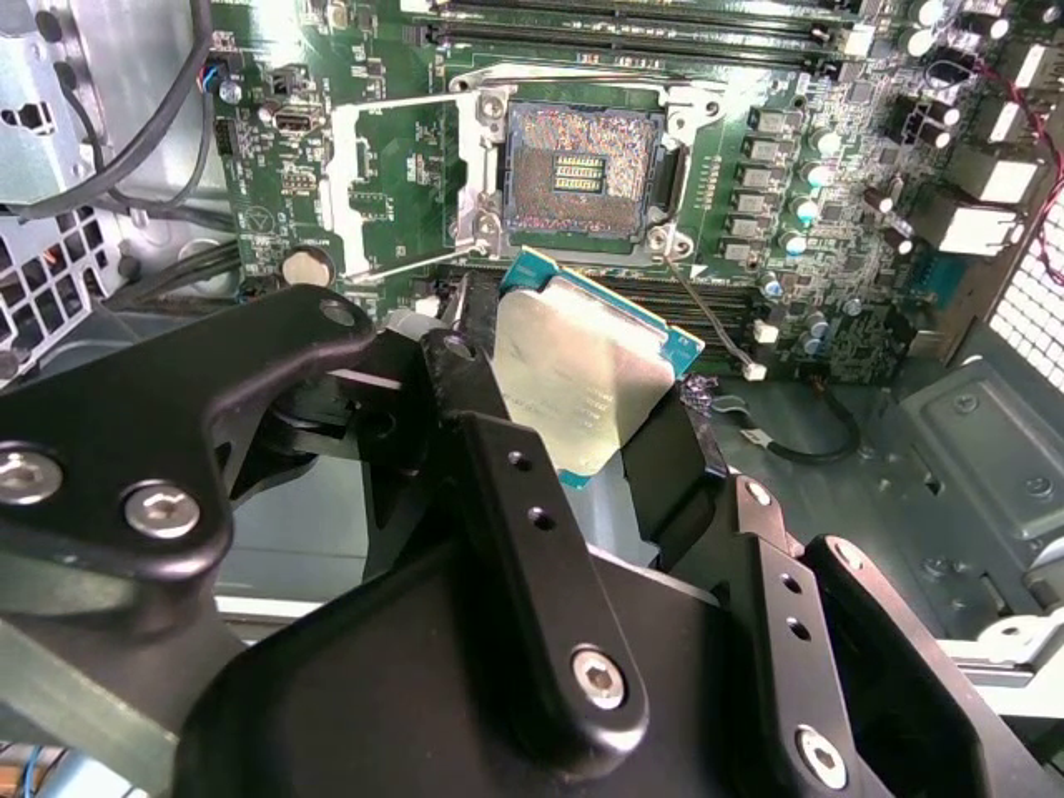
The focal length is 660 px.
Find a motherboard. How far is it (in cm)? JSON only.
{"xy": [822, 158], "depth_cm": 25.6}
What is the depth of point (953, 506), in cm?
22.8
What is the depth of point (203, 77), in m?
0.229
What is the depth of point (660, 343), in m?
0.140
